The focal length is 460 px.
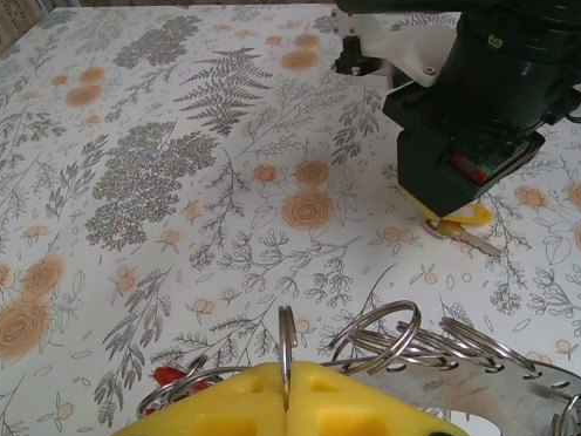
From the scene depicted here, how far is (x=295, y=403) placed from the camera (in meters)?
0.072

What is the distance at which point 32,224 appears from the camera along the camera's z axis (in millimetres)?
367

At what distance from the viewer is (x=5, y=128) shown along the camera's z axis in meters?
0.463

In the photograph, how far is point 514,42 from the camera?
0.642 feet

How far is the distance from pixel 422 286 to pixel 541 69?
0.147 meters

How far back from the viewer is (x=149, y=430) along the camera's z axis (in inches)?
2.57

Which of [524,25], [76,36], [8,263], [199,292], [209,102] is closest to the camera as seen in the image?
[524,25]

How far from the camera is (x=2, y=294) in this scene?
12.72 inches

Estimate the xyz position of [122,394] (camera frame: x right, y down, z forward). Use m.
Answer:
(-0.100, 0.105, 0.266)

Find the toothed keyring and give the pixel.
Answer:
[537, 406]

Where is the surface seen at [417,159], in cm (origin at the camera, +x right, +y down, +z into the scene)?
(7.0, -3.2, 25.5)

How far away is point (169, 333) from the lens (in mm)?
290

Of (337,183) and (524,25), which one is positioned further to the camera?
(337,183)

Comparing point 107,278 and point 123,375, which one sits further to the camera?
point 107,278

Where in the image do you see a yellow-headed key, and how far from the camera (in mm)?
[472, 238], 314 mm

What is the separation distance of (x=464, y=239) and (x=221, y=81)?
0.298m

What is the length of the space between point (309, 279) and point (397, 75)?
141 millimetres

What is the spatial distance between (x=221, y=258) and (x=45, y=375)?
0.440 feet

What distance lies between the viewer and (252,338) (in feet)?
0.927
